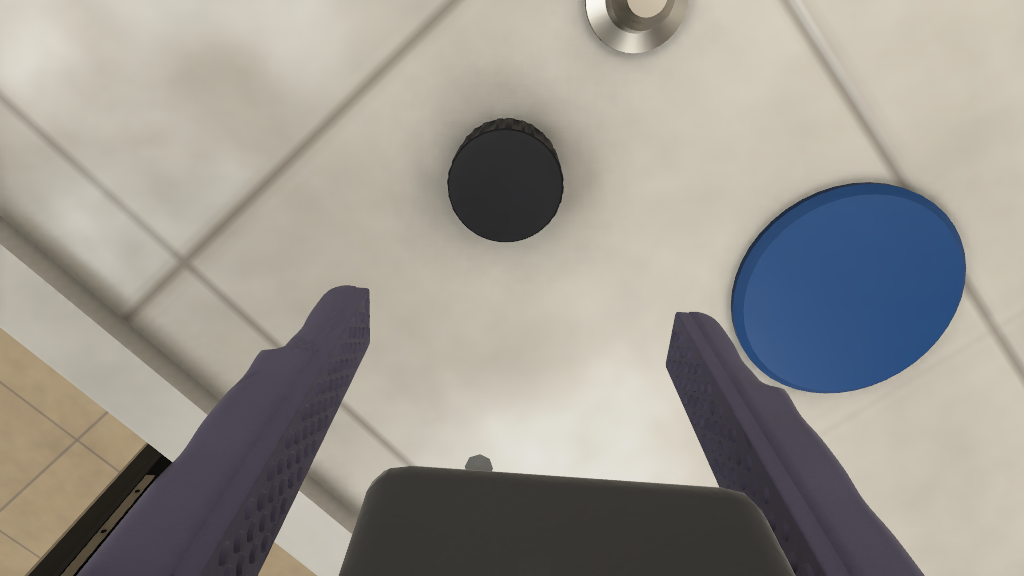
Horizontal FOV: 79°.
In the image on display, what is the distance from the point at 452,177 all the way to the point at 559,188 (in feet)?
0.152

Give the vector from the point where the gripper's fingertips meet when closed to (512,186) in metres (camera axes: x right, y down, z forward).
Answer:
(-0.002, -0.055, 0.100)

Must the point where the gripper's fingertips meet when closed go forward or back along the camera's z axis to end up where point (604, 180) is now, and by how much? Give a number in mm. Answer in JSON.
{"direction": "forward", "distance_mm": 133}

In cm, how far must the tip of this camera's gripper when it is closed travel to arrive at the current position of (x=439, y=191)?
15.3

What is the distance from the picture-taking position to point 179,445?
345mm

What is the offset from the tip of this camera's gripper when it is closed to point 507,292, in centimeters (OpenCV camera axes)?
(-0.5, -0.8, 15.6)

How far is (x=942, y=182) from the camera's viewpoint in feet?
0.984

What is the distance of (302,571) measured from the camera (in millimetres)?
1668

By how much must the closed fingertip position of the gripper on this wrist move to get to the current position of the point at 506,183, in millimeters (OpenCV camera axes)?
(-5, -56, 100)

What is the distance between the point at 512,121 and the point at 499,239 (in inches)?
2.10

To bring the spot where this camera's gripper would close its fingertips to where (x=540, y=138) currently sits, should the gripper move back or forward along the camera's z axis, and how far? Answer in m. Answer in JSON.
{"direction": "forward", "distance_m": 0.104}

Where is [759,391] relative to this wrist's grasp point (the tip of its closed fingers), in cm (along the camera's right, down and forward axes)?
(4.8, 1.1, -4.1)

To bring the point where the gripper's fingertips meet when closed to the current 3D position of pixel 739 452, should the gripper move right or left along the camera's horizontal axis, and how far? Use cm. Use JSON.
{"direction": "right", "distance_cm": 4.0}

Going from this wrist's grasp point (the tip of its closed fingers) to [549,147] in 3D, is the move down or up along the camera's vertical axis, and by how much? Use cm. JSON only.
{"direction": "up", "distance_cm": 7.2}

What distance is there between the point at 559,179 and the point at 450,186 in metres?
0.047

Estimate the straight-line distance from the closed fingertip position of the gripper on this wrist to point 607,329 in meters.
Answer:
0.171

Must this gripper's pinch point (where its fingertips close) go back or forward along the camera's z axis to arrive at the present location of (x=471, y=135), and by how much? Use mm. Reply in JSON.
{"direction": "forward", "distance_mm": 103}

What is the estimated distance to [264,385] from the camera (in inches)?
4.54

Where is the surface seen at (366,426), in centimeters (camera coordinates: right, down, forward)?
(-8.4, 8.0, 35.7)

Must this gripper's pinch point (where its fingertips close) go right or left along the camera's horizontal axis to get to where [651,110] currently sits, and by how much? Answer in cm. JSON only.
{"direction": "right", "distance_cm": 6.2}
